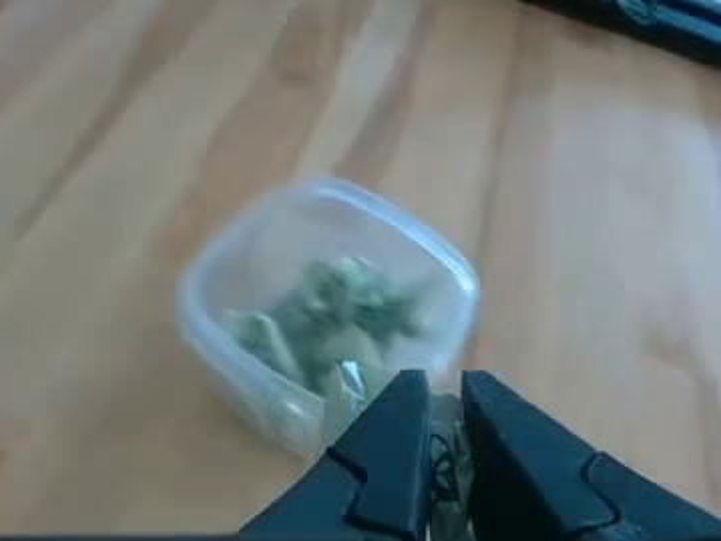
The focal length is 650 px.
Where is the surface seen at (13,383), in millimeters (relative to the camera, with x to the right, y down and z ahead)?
(-119, 39, 229)

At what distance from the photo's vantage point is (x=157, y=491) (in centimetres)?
21.5

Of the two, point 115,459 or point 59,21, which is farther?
point 59,21

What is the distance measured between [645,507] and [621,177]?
349mm

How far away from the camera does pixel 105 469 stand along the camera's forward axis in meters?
0.216

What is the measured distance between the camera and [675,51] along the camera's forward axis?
49.1 centimetres

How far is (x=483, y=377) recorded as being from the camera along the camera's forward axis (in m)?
0.102

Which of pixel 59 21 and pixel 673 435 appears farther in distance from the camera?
pixel 59 21

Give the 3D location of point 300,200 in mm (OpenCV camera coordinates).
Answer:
(-21, -25, 241)

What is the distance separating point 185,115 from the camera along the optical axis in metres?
0.336

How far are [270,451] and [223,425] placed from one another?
0.019 metres

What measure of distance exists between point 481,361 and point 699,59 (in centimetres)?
36.2

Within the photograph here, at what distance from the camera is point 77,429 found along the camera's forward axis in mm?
223

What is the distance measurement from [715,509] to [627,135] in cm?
24.2

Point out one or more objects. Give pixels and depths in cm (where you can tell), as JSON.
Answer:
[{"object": "clear tub", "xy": [330, 318]}, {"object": "crumpled wrapper", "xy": [448, 477], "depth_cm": 9.1}]

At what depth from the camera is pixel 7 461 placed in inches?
8.36

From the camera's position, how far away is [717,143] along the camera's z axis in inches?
16.75

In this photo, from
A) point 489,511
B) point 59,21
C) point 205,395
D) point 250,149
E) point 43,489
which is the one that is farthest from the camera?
point 59,21
